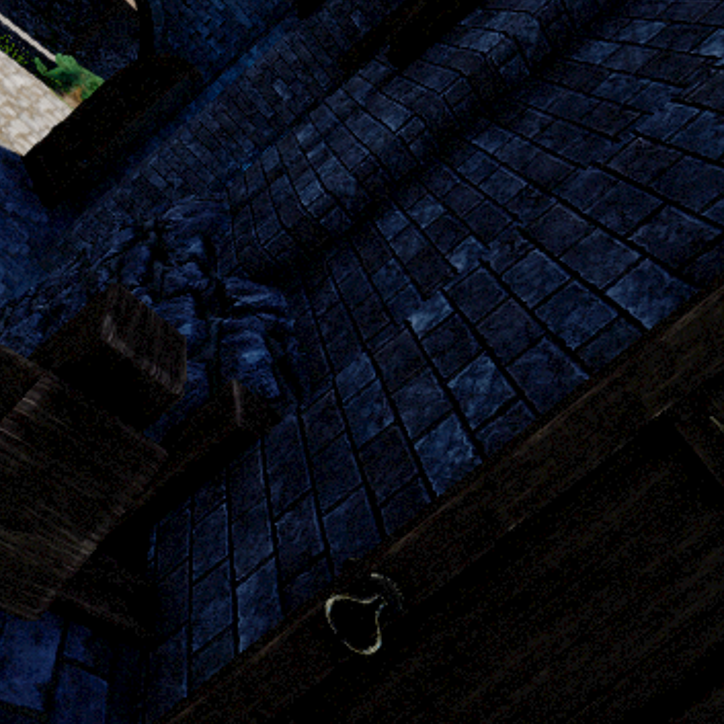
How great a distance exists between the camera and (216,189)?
1067 centimetres

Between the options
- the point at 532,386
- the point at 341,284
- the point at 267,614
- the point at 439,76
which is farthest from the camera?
the point at 439,76

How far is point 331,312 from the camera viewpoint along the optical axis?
3.73 m

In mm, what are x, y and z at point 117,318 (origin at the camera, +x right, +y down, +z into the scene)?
(-667, -123, 1957)

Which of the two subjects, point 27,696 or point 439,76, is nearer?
point 27,696

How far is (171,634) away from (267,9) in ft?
40.6

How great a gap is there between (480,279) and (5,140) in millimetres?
12896

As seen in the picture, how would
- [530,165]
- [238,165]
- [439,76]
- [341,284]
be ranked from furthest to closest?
[238,165] > [439,76] > [341,284] > [530,165]

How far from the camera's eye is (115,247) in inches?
207

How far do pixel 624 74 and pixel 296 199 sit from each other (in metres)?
2.18

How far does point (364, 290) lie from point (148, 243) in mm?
2235

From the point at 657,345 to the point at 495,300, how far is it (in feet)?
3.43

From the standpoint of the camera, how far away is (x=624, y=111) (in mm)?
3064

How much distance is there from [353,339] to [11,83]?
49.5 ft

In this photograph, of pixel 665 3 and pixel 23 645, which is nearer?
pixel 23 645

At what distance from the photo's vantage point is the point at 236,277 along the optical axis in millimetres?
4390

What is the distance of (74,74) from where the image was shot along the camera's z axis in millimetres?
19039

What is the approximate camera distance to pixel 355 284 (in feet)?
12.4

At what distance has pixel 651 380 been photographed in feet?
4.06

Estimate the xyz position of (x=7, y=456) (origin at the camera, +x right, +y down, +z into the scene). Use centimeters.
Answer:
(-82, 22, 169)

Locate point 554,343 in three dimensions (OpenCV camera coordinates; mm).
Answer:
(586, -59, 1911)

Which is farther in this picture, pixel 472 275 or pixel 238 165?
pixel 238 165

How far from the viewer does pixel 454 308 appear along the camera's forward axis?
239 cm
